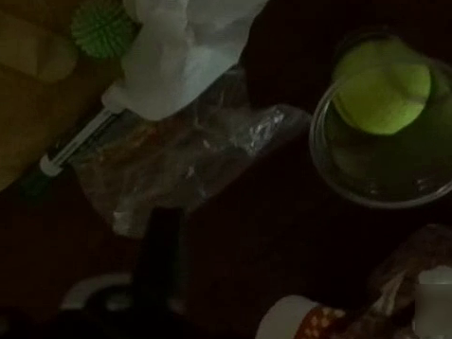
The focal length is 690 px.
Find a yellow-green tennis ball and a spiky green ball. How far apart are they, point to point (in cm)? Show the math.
Yellow-green tennis ball: at (380, 98), depth ≈ 41.4 cm
Spiky green ball: at (102, 25), depth ≈ 42.7 cm
Gap across the image ≈ 17.4 cm
Depth gap = 42.7 - 41.4 = 1.3 cm
Total distance = √(gap across the image² + depth gap²) = √(17.4² + 1.3²) = 17.4 cm
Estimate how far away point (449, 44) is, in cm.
46.6
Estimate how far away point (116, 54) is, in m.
0.438
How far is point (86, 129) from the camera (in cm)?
45.8
